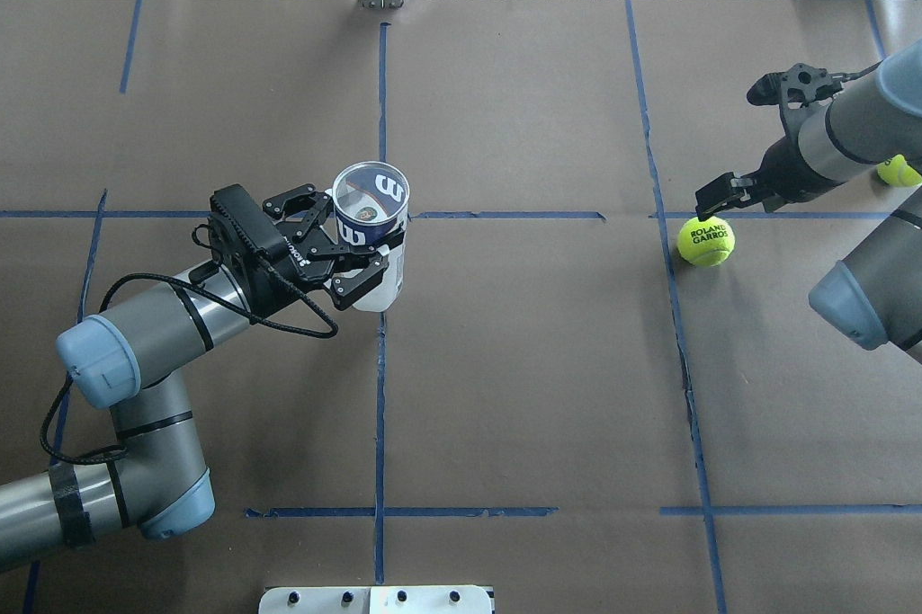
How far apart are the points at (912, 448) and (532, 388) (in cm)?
47.9
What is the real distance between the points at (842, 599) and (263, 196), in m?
0.882
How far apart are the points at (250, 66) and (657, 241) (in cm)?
66.7
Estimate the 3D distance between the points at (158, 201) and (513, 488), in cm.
62.0
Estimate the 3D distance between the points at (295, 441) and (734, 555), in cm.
54.1
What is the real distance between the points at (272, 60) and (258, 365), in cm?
48.9
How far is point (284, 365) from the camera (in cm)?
82.1
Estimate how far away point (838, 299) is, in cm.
56.6
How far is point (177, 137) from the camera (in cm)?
93.9
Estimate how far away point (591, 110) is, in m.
0.967
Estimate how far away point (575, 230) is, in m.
0.891
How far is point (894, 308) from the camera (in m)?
0.545
